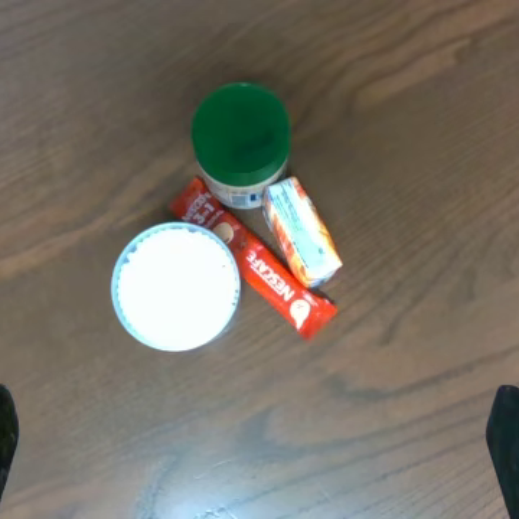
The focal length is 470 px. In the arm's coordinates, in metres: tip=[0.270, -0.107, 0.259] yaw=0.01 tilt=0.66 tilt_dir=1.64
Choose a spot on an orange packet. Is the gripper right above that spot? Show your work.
Orange packet: at (306, 309)
Where the gripper would land: (262, 382)
Gap right in the picture ≈ 0.033 m
Gap up in the picture ≈ 0.055 m
Picture right, in the arm's axes = (cos(yaw), sin(yaw)) = (cos(0.01), sin(0.01)) = (1.000, 0.010)
Picture up, in the arm's axes = (-sin(yaw), cos(yaw)) = (-0.010, 1.000)
Move = gap right * picture right + gap up * picture up = 0.033 * (1.000, 0.010) + 0.055 * (-0.010, 1.000) = (0.032, 0.055) m
Target = tip + move = (0.270, -0.107) + (0.032, 0.055) = (0.302, -0.052) m
Distance to move = sqrt(0.032^2 + 0.055^2) = 0.064 m
Lined up (within 0.02 m)? 0.064 >= 0.02, so no
